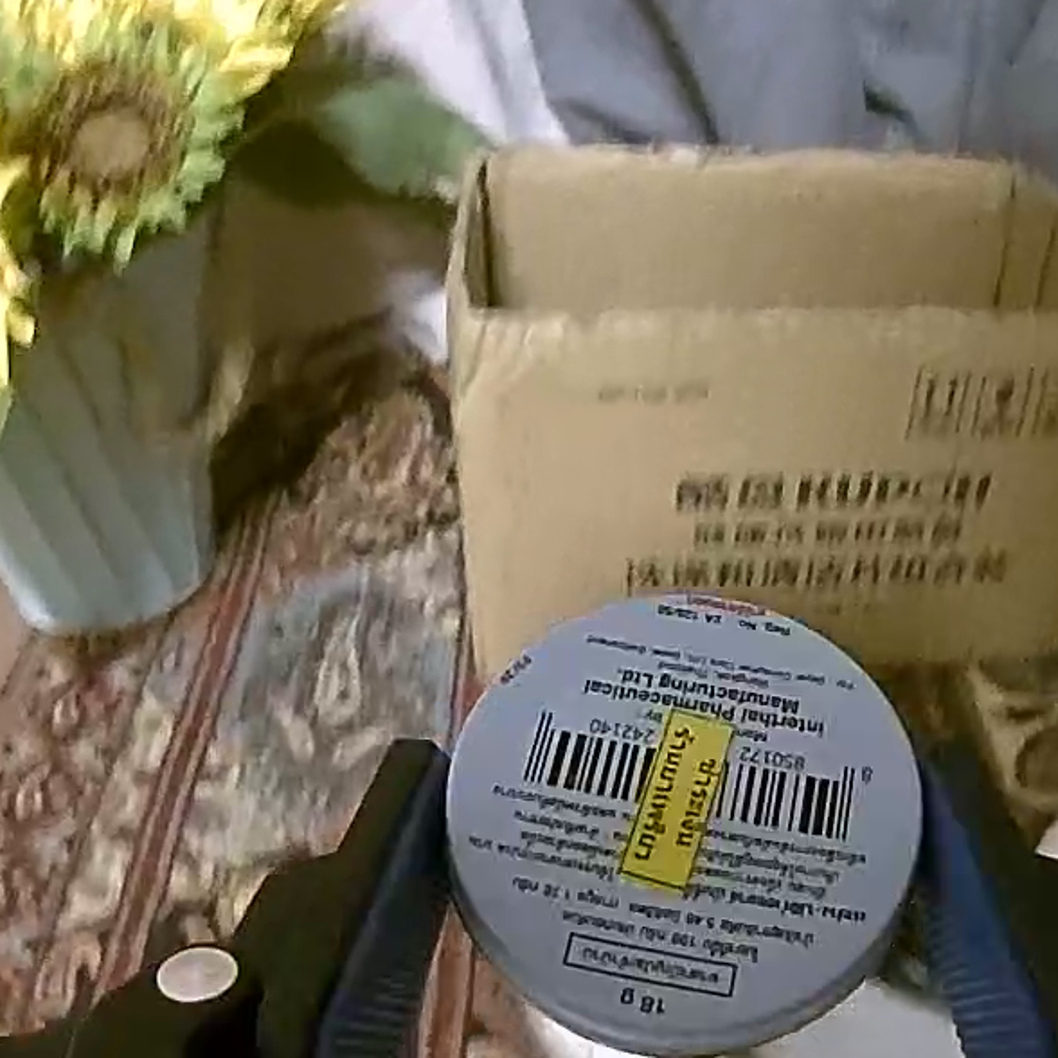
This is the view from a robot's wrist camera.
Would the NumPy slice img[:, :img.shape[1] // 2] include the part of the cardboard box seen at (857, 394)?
No.

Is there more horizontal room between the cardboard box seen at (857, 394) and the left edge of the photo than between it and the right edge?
Yes.

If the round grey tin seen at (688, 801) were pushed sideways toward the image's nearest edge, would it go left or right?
Right.

